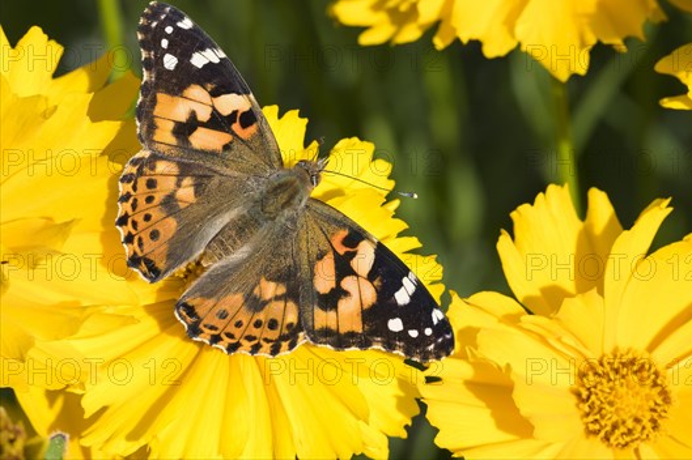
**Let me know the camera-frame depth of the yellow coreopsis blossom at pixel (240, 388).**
24.3 cm

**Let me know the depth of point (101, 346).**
24.0 cm

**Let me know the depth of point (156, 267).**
23.9 cm

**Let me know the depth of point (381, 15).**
28.9 cm

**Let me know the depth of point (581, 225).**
25.6 cm

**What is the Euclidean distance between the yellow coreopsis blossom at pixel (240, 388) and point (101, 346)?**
1.8 cm

